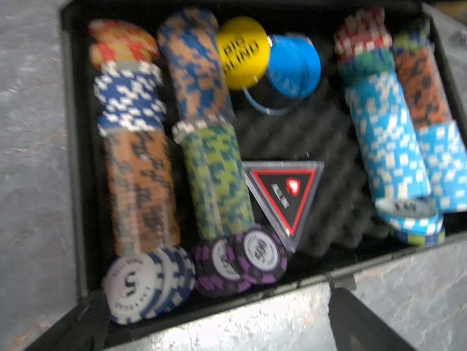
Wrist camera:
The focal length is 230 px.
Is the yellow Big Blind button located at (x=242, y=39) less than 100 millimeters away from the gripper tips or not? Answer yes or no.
no
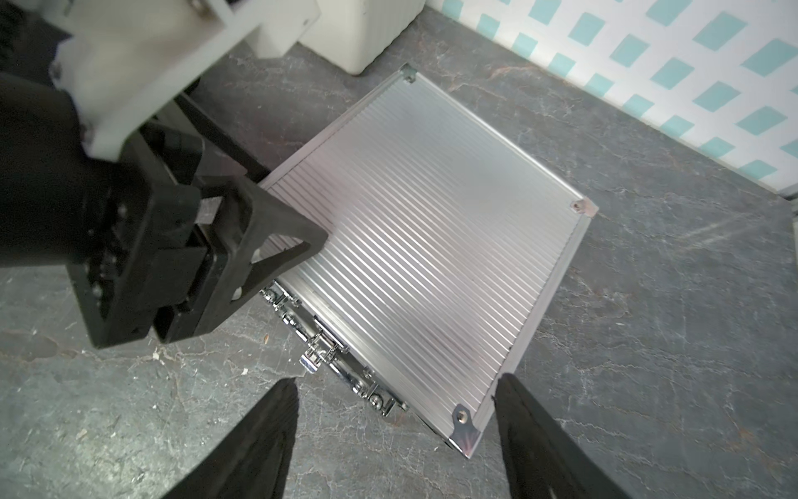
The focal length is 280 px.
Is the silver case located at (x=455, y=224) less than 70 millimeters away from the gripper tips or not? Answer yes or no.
no
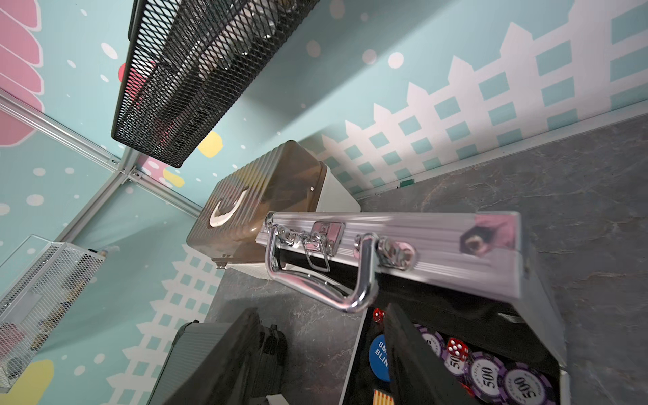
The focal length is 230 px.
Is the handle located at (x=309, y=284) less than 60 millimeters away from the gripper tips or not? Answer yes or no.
yes
